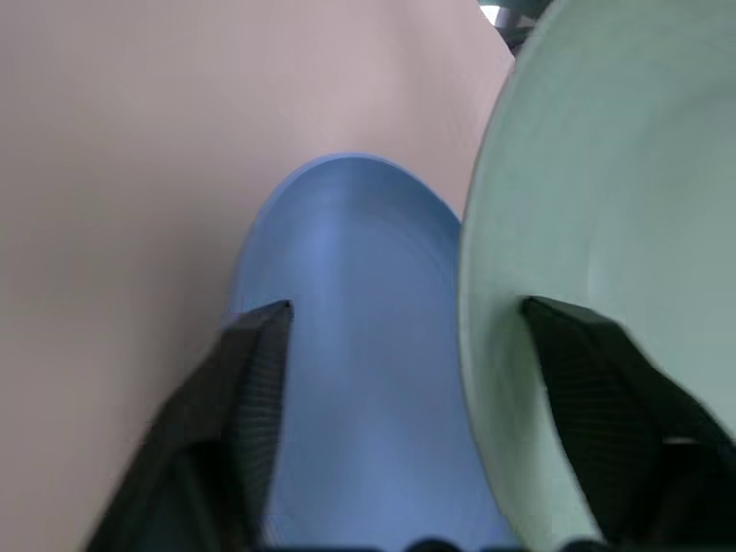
The picture puts the blue plate at (345, 346) at a depth of 178mm.
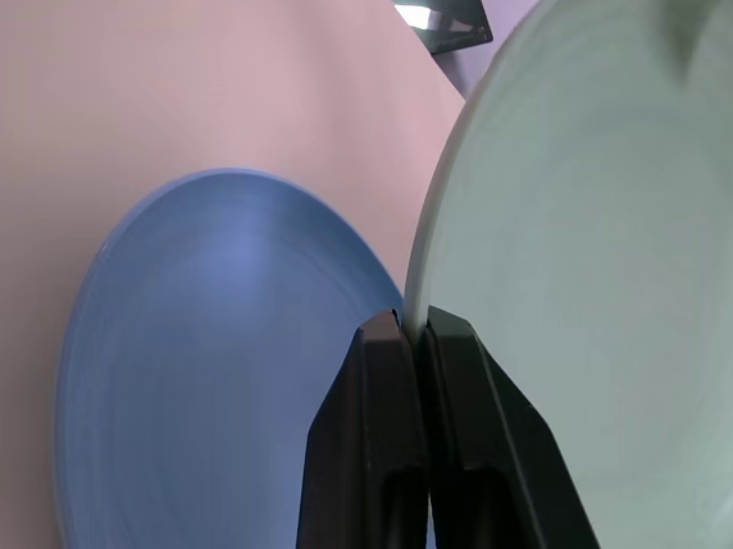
The picture puts the blue plate at (212, 374) at a depth of 179mm.
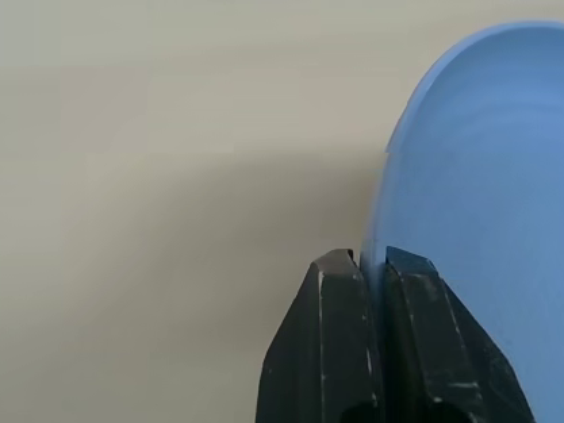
The picture puts point (520, 108) at a depth of 161mm.
